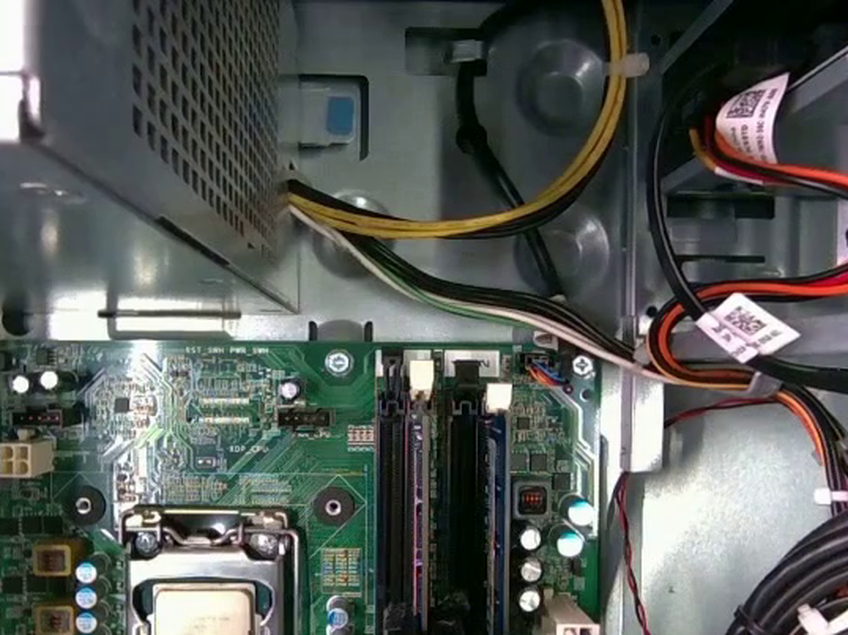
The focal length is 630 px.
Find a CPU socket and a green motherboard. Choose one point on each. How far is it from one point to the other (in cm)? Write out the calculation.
CPU socket: pixel (213, 575), depth: about 18.3 cm
Green motherboard: pixel (62, 479), depth: about 18.6 cm
Offset in the image plane: about 5.4 cm
Depth offset = 18.6 - 18.3 = 0.3 cm
Distance = sqrt(offset in the image plane^2 + depth offset^2) = sqrt(5.4^2 + 0.3^2) = 5.4 cm
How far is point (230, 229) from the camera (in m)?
0.107
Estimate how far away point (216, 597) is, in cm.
18.2
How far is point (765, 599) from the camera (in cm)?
14.5
